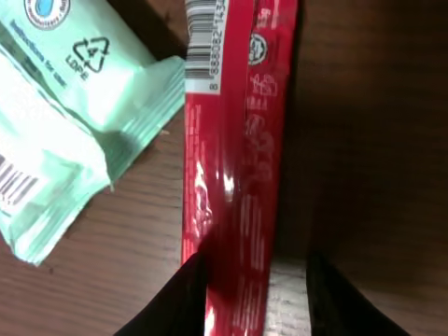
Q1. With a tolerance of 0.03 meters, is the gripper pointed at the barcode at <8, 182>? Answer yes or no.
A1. no

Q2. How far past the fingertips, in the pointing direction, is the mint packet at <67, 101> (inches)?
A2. The mint packet at <67, 101> is 0.3 inches ahead.

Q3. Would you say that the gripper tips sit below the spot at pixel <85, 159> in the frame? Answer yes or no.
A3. Yes.

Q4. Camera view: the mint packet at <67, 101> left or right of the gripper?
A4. I'd say left.

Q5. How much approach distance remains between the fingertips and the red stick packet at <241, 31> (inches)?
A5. 0.6 inches forward.

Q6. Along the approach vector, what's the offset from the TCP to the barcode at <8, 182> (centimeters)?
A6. Approx. 0.6 centimeters.

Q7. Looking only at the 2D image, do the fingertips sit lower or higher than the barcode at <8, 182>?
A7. In the 2D image, the fingertips appear lower than the barcode at <8, 182>.

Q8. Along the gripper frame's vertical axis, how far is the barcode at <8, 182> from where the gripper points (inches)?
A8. It's 1.2 inches up in the gripper's frame.

